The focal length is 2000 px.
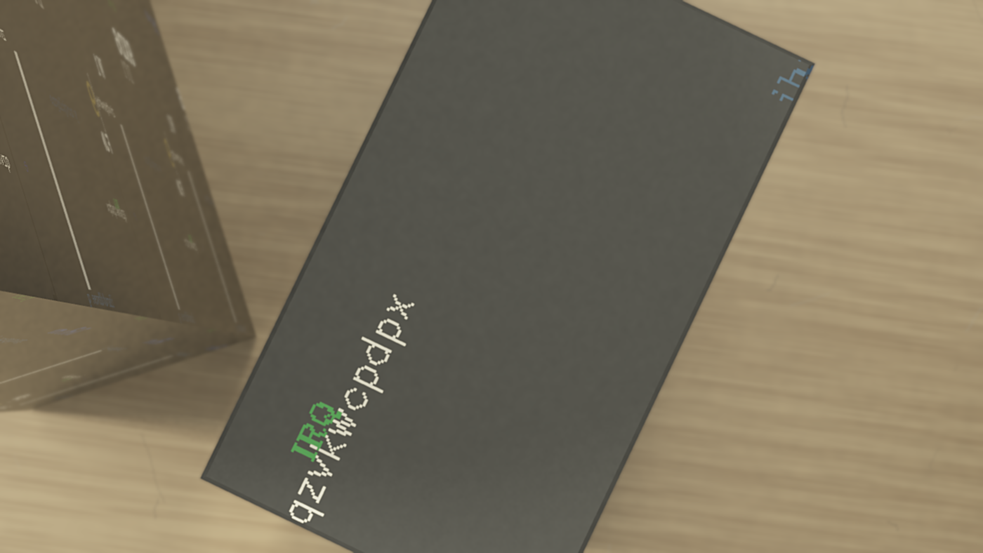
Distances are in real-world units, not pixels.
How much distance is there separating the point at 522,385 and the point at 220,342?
16.8cm

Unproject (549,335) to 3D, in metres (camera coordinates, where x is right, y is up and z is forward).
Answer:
(0.009, -0.009, 0.296)

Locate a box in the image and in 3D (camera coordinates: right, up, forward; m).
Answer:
[508,274], at (0.002, 0.000, 0.297)

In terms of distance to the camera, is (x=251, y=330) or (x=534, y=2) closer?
(x=534, y=2)

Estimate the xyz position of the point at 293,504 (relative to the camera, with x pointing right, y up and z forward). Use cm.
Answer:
(-2.9, -3.4, 29.5)

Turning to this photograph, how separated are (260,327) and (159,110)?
71 millimetres

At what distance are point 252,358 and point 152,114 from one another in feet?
0.275

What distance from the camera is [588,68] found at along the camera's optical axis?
0.298 metres

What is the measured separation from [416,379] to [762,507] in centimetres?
20.0

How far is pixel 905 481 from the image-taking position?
0.477 meters

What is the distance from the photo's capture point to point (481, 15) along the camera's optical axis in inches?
11.75

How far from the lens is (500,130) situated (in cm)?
29.8

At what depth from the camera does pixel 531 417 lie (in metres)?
0.295

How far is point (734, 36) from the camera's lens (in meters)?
0.298

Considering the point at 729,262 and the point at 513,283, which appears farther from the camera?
the point at 729,262

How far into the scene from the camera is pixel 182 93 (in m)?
0.482

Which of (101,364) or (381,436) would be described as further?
(101,364)

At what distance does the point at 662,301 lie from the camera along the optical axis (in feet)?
0.972
